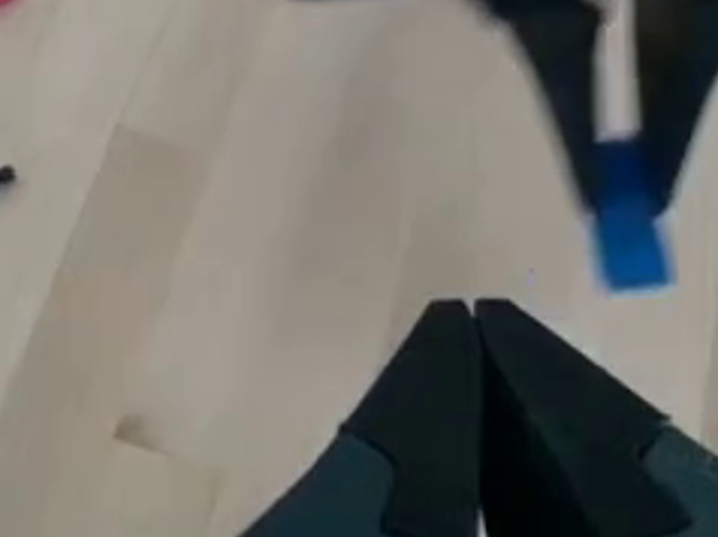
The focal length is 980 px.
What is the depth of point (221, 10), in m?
0.469
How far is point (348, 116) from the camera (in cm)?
45.5
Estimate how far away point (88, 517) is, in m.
0.383
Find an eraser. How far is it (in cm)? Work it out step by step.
Position in the image: (635, 245)
Edges: (615, 140), (637, 289)
Size in pixels = sqrt((637 - 615)^2 + (289 - 140)^2) = 151 px
True size ≈ 4.4 cm
Distance = focal length * true size / size in pixels = 980 * 4.4 / 151 = 28.6 cm
